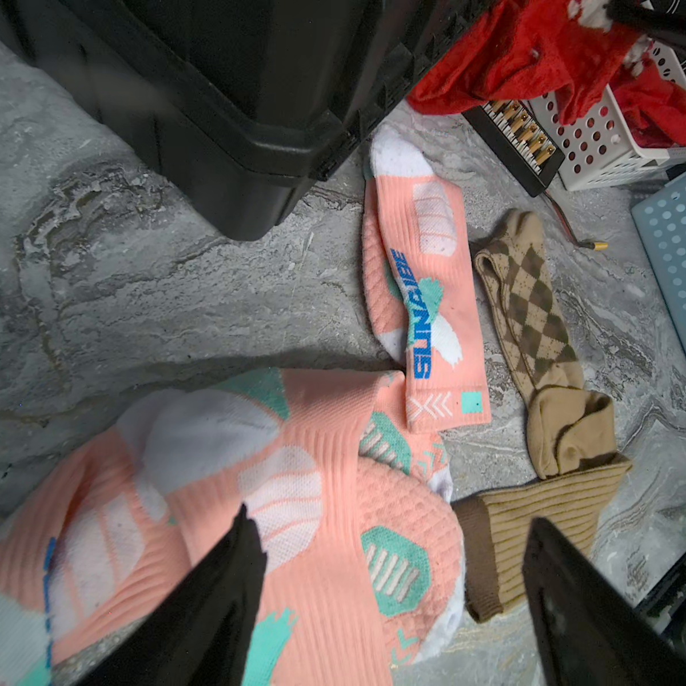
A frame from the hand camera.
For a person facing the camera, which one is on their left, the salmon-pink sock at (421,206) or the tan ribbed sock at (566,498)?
The tan ribbed sock
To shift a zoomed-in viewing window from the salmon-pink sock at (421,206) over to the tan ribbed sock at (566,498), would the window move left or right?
Right
